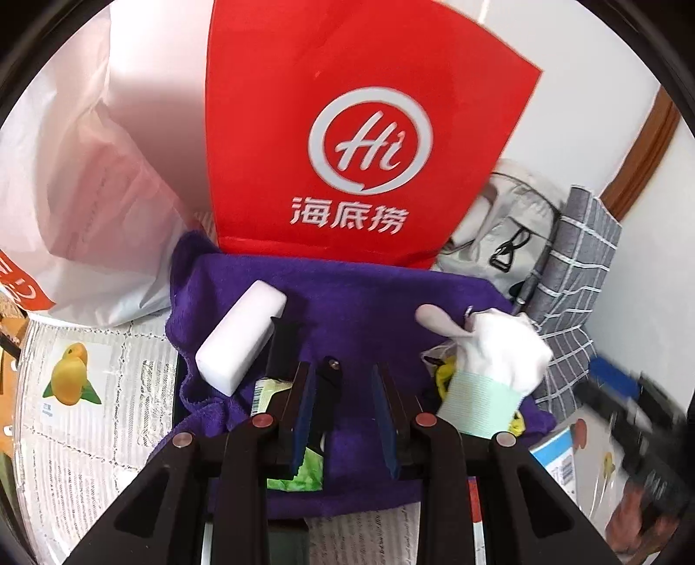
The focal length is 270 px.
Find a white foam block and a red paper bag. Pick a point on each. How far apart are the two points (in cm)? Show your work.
White foam block: at (241, 341), depth ≈ 16.6 cm
Red paper bag: at (356, 144), depth ≈ 15.5 cm
Gap in the image plane ≈ 15.1 cm
Depth gap = 16.6 - 15.5 = 1.1 cm
Distance = √(gap in the image plane² + depth gap²) = √(15.1² + 1.1²) = 15.1 cm
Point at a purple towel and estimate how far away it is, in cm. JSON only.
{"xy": [348, 296], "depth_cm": 26.6}
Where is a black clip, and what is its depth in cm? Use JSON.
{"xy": [328, 383], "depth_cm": 20.6}
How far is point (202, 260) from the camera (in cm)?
21.2
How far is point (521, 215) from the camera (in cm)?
24.2
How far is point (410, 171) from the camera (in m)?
0.178
